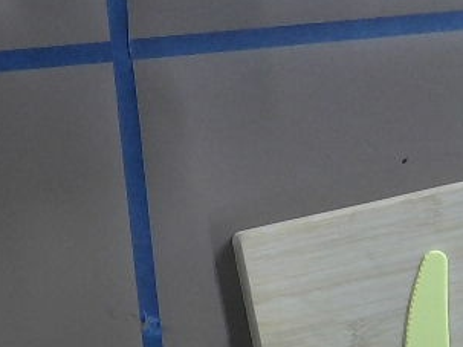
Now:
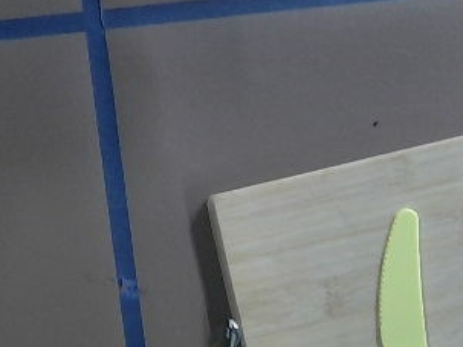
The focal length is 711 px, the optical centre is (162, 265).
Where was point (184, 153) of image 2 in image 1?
[210, 188]
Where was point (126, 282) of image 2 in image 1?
[148, 318]
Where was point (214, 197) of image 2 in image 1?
[240, 235]
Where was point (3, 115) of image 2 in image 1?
[27, 146]
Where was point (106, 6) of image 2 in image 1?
[134, 36]
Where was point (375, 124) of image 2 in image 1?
[404, 162]
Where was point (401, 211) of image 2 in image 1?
[429, 253]
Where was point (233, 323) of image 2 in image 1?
out of view
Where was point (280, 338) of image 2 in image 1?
out of view
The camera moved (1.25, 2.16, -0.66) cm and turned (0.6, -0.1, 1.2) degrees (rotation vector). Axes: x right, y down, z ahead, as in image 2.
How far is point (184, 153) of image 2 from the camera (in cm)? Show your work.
Same point in image 1: (210, 188)
Lens distortion: small
With the camera's turn undone = (210, 188) rotated by (-0.6, 0.1, -1.2) degrees = (210, 195)
Disparity in y = 195 - 153 = 42 px
Pixels from centre = 195 - 265 = -70 px
Depth = (focal length * move down - pixels from centre * move ahead) / disparity = (711 * 2.16 - (-70) * (-0.66)) / 42 = (1535.76 - 46.2) / 42 = 1489.56 / 42 = 35.5 cm
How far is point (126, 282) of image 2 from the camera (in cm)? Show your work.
Same point in image 1: (148, 318)
Lens distortion: small
With the camera's turn undone = (148, 318) rotated by (-0.6, 0.1, -1.2) degrees = (150, 326)
Disparity in y = 326 - 282 = 44 px
Pixels from centre = 326 - 265 = 61 px
Depth = (focal length * move down - pixels from centre * move ahead) / disparity = (711 * 2.16 - 61 * (-0.66)) / 44 = (1535.76 - (-40.26)) / 44 = 1576.02 / 44 = 35.8 cm
